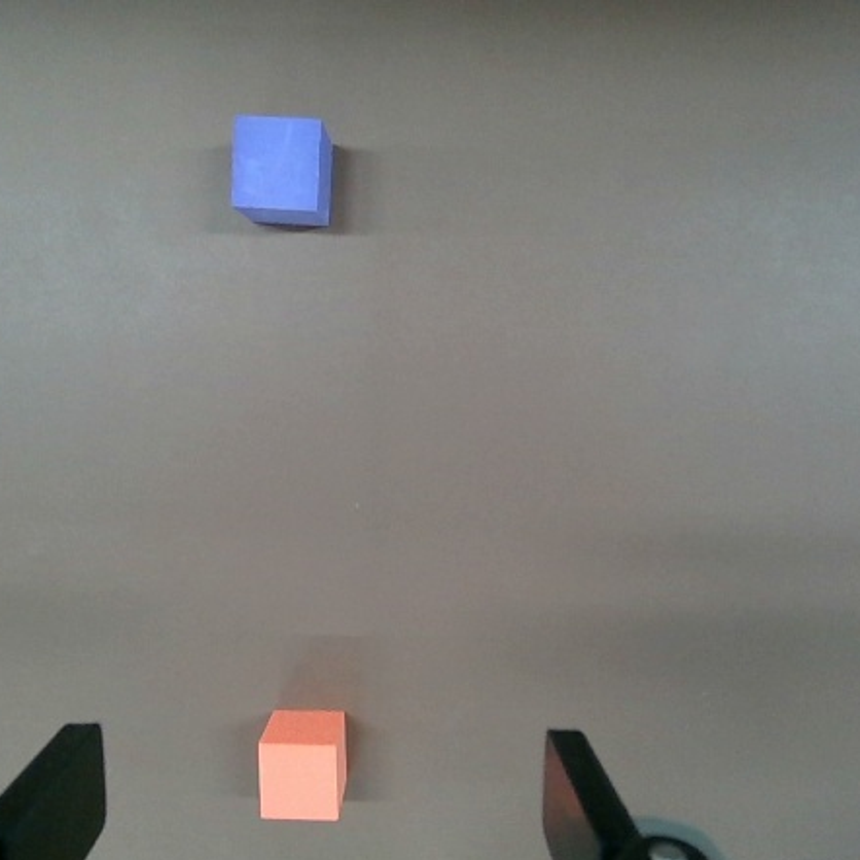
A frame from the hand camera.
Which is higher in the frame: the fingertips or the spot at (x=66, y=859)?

The fingertips

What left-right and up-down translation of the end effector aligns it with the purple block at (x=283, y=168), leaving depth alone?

Left 5.2 cm / up 22.3 cm

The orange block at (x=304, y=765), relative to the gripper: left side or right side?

Left

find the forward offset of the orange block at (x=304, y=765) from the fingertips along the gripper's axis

39.0 cm

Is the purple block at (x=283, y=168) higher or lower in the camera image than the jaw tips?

Higher

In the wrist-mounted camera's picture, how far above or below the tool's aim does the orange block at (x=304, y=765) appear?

Down 21.3 cm

